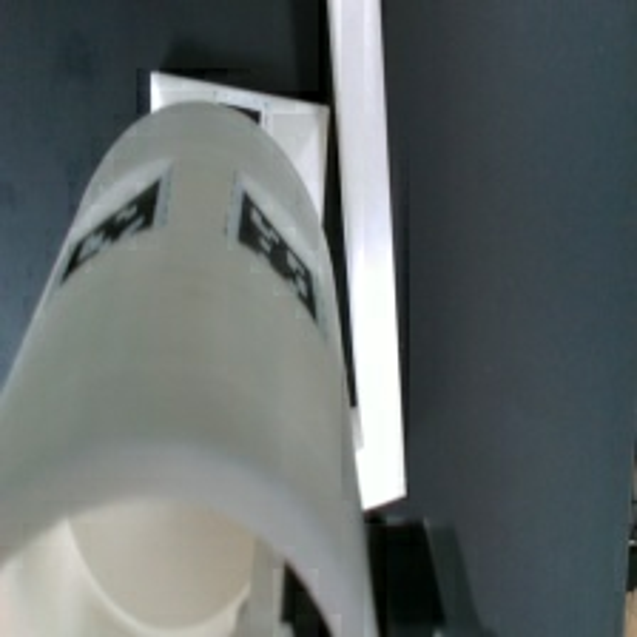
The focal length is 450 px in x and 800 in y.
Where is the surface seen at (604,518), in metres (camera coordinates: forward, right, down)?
(0.283, 0.176, 0.073)

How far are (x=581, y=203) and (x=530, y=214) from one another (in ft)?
0.094

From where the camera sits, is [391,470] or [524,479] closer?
[391,470]

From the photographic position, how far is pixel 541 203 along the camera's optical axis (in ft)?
0.805

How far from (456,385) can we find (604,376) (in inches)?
3.50

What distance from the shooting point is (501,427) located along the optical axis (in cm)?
26.7

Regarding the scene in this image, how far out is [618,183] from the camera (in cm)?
24.6

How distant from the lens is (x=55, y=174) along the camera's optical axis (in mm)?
227

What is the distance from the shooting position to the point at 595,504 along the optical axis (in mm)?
280

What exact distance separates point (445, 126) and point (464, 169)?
17 millimetres

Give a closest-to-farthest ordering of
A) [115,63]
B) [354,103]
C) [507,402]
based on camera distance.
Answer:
[354,103]
[115,63]
[507,402]

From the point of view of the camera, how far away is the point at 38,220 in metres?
0.230

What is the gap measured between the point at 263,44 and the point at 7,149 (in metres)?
0.131

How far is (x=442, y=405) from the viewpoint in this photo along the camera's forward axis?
262mm

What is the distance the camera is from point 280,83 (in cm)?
22.6

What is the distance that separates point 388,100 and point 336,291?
62 mm

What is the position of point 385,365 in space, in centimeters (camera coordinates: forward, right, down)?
(22.2, 3.1, 1.4)

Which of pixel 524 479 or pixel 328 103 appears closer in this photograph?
pixel 328 103

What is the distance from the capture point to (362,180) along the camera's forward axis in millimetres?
204

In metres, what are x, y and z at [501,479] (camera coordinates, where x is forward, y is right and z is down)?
(0.272, 0.108, 0.056)

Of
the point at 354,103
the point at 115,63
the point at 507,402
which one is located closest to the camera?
the point at 354,103

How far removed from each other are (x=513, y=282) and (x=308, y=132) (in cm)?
12.5

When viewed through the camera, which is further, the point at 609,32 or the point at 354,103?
the point at 609,32
